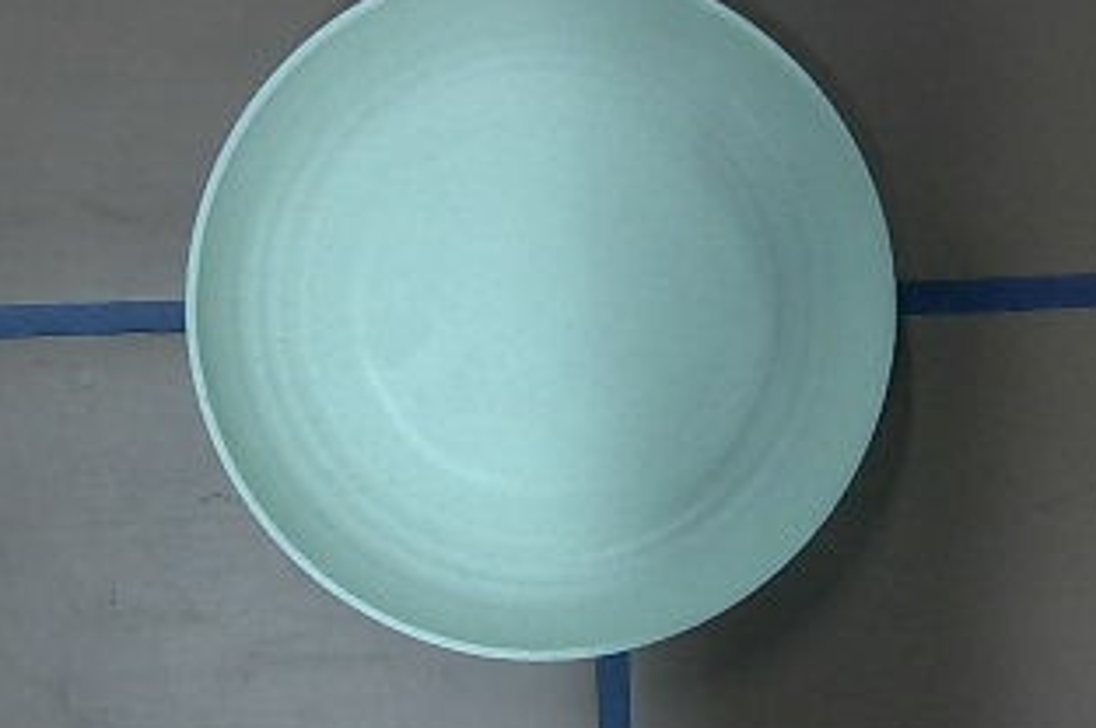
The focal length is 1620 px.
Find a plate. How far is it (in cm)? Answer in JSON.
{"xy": [544, 299], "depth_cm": 48.0}
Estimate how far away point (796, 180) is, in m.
0.464
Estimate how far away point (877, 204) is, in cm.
45.1
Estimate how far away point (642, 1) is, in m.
0.453
